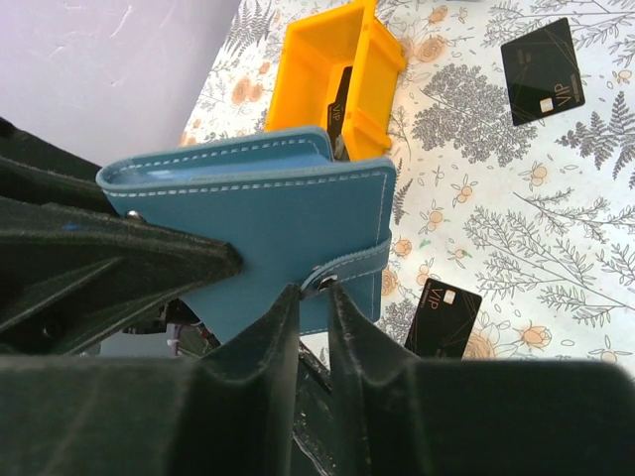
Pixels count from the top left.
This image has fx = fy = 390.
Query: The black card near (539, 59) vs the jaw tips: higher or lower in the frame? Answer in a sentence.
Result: The black card near (539, 59) is higher in the frame.
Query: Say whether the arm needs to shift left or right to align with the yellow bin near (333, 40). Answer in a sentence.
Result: With the gripper as reference, the yellow bin near (333, 40) sits to the right.
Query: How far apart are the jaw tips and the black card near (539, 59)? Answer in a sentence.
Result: The black card near (539, 59) lies roughly 32.5 centimetres from the fingertips.
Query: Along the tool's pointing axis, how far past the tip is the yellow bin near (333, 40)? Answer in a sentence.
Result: Along the tool axis, the yellow bin near (333, 40) sits beyond the tool tip by 37.5 centimetres.
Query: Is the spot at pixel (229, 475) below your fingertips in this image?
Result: Yes.
